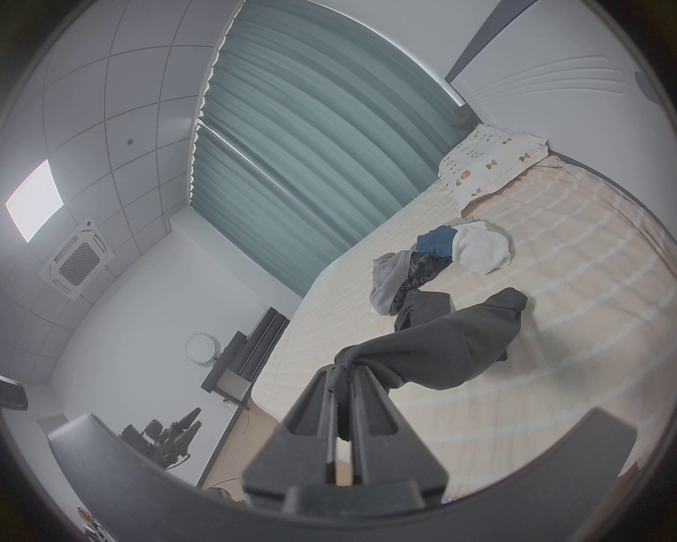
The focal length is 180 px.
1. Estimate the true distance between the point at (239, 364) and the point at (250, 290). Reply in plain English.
A straight line from the point at (239, 364) to the point at (250, 290) would be 1.19 m long.
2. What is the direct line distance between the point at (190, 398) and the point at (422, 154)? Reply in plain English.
The distance of the point at (190, 398) from the point at (422, 154) is about 4.10 m.
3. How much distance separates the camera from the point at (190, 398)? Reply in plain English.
The point at (190, 398) sits 1.91 m from the camera.
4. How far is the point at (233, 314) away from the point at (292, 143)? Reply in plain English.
The point at (233, 314) and the point at (292, 143) are 2.70 m apart.
